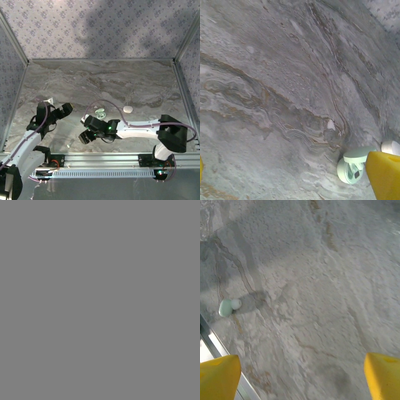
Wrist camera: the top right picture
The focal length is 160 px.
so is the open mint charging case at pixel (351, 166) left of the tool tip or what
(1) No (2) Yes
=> 1
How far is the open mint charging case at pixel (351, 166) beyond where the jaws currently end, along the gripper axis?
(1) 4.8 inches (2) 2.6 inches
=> 1
